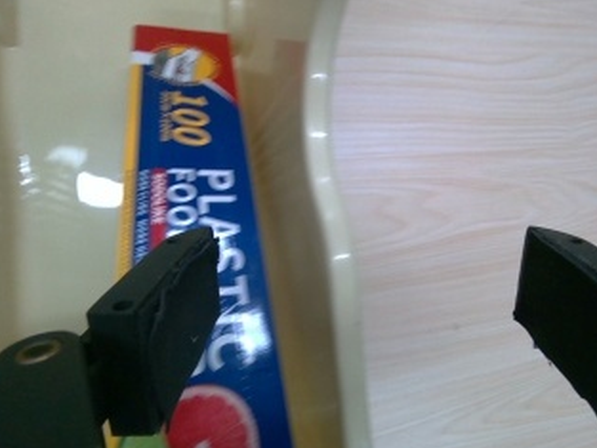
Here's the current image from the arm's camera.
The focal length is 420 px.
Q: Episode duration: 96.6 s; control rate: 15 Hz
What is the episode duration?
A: 96.6 s
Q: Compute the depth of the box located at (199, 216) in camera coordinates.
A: 0.169 meters.
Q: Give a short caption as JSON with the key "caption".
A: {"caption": "A box of plastic food wrap or bags in a plastic container, seen between gripper fingers"}
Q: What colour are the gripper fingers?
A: The gripper fingers are black.
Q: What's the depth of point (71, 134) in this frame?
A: 0.262 meters.
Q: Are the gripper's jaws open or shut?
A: The gripper's jaws are open.
